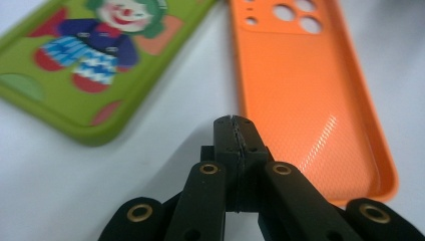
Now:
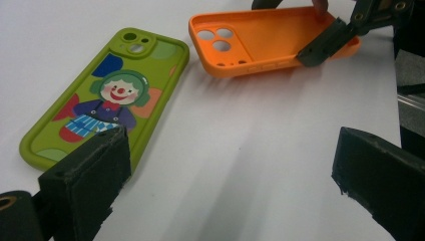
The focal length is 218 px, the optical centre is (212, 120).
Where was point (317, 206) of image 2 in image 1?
hidden
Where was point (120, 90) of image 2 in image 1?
[126, 12]
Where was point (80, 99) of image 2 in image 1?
[68, 15]
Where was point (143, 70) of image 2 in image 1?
out of view
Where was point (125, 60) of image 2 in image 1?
out of view
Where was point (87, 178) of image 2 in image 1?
on the gripper
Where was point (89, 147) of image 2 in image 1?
on the gripper
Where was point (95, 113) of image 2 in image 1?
[87, 37]
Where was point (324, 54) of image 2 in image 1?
moved
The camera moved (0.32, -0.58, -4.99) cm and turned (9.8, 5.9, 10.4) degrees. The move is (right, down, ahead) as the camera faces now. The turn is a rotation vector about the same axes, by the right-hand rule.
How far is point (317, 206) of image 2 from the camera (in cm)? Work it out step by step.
Match in image 1: hidden, so can't triangulate
Depth ≈ 15.7 cm
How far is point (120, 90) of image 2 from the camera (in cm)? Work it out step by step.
Match in image 1: (126, 12)
Lens distortion: small
Corrected for the turn = (126, 12) rotated by (-9.8, -5.9, -10.4) degrees = (90, 70)
Disparity in x = 90 - 120 = -30 px
Pixels from centre = 90 - 212 = -122 px
Depth = (focal length · move right - pixels from centre · move ahead) / disparity = (218 · 0.32 - (-122) · (-4.99)) / (-30) = (69.76 - 608.78) / (-30) = -539.02 / (-30) = 18.0 cm
